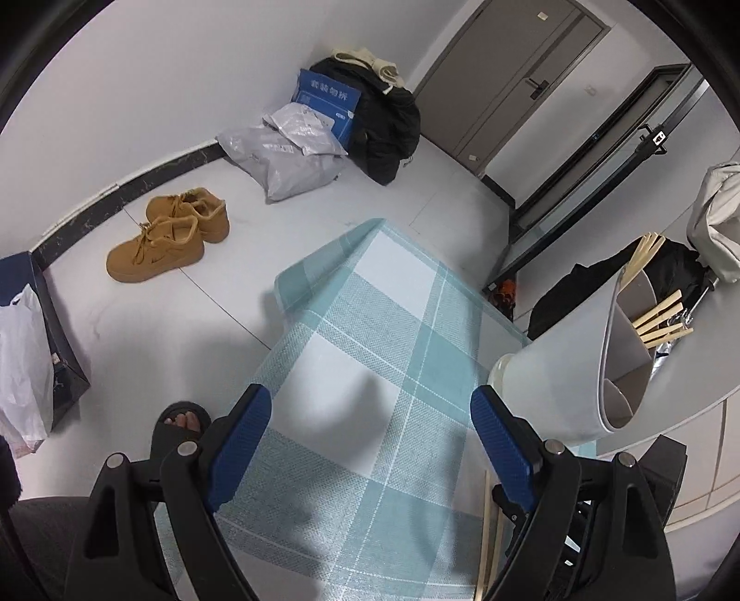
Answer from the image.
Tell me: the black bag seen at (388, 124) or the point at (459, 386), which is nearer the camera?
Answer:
point at (459, 386)
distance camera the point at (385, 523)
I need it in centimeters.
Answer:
14.1
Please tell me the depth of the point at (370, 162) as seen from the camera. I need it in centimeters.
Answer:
110.4
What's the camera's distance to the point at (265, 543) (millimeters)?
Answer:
105
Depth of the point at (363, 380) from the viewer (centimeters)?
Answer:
18.8
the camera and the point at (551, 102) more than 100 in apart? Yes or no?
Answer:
no
